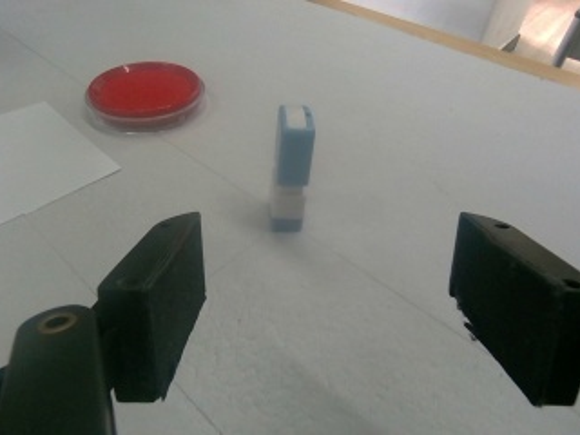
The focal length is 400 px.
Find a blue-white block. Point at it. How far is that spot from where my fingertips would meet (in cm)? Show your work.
Where the fingertips would meet: pixel (323, 240), depth ≈ 11.2 cm
Blue-white block: pixel (294, 115), depth ≈ 17.2 cm
Ahead = object depth - fingertip depth = 17.2 - 11.2 = 6.0 cm
Right of the fingertips ≈ -0.8 cm
Down from the fingertips ≈ -5.1 cm
Straight-line distance = sqrt(ahead^2 + right^2 + down^2) = sqrt(6.0^2 + (-0.8)^2 + (-5.1)^2) = 7.9 cm
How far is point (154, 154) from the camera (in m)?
0.244
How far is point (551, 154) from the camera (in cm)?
27.4
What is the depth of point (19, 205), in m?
0.206
